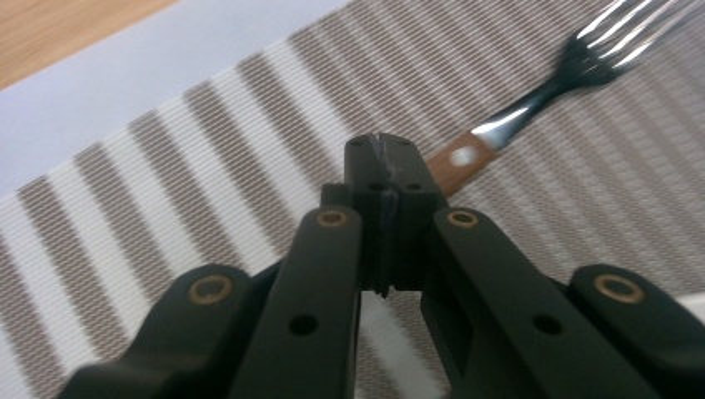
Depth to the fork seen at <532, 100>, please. 13.4 centimeters
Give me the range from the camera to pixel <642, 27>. 13.6 centimeters
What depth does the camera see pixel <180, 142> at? 13.5 centimeters
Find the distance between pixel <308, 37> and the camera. 14.0 centimeters
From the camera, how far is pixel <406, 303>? 12.6 centimeters
